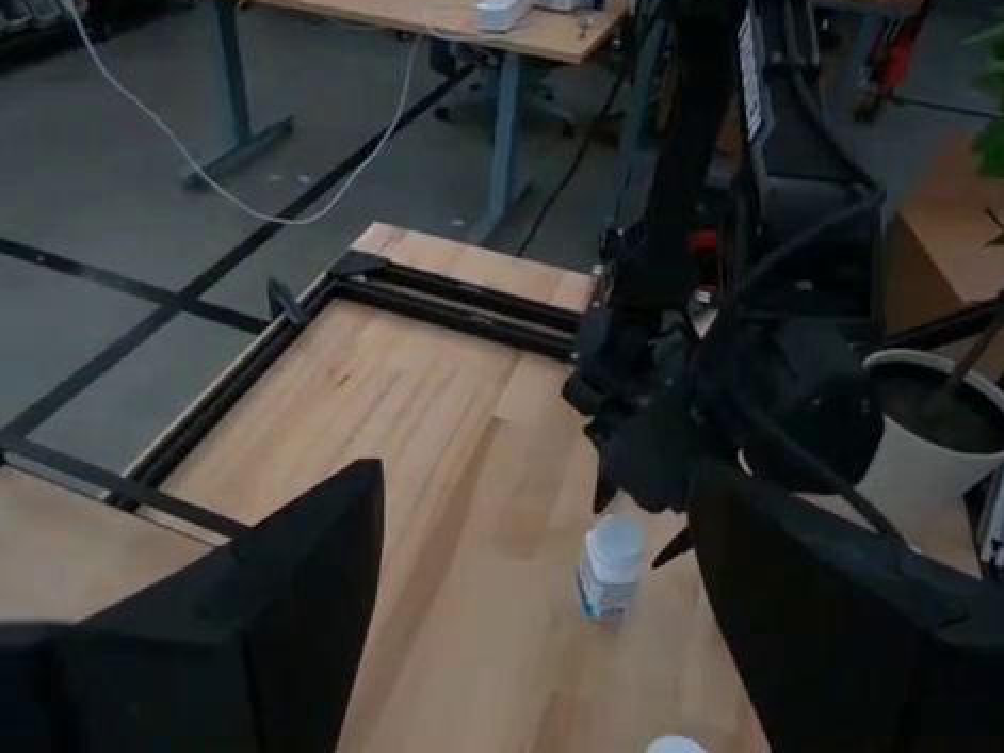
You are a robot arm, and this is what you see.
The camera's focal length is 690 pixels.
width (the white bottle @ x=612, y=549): 4.5 cm
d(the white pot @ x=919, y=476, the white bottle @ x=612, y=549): 27.6 cm
